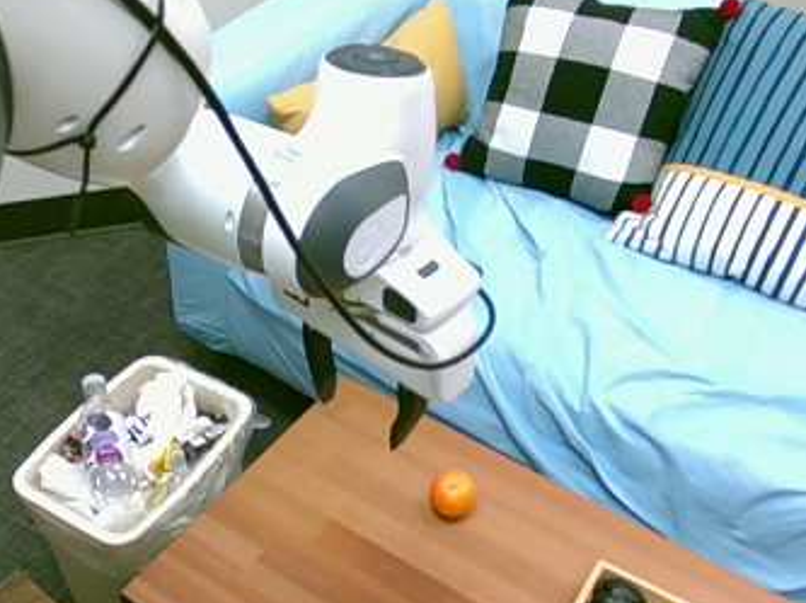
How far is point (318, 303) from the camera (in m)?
0.835
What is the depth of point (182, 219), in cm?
66.8
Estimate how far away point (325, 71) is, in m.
0.648
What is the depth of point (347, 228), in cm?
61.4
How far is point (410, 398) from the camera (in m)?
0.817
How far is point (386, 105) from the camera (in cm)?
63.2
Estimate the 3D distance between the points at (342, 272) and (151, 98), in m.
0.249
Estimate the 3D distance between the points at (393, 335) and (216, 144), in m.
0.221
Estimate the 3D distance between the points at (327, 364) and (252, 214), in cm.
27.9
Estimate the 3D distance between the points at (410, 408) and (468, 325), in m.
0.112
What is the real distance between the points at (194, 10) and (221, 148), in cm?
23.7
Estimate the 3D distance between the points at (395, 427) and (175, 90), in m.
0.489
